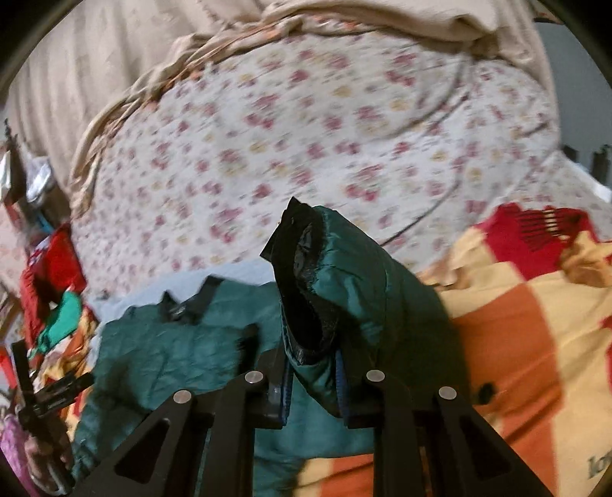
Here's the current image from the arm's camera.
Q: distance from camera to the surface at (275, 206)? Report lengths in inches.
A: 15.6 in
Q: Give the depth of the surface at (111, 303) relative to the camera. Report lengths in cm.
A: 50.2 cm
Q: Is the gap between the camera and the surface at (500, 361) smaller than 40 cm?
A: Yes
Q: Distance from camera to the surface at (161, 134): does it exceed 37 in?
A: No
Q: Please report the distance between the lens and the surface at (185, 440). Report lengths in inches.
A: 1.8 in
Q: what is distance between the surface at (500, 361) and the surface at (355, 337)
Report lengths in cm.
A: 21.6 cm
